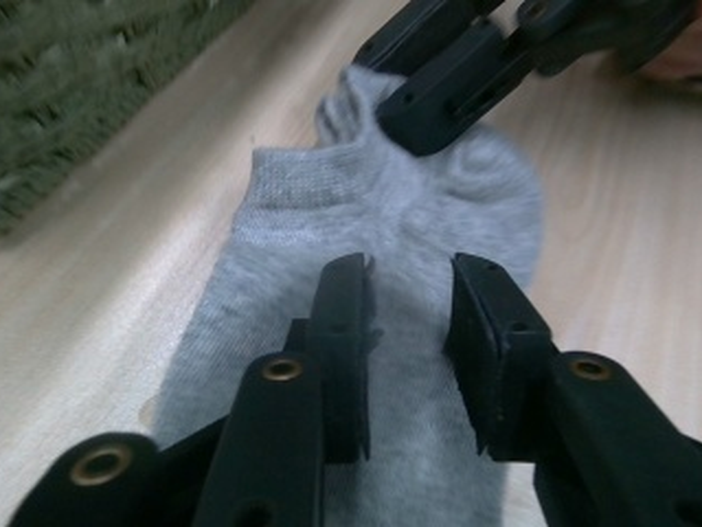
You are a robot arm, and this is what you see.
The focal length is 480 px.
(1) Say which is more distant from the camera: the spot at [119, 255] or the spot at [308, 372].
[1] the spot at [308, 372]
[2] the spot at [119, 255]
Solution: 2
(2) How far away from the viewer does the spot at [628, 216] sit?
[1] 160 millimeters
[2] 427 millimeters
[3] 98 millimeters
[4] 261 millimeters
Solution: 1
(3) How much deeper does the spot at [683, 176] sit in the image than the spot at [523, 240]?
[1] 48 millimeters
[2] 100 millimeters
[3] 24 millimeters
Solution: 1
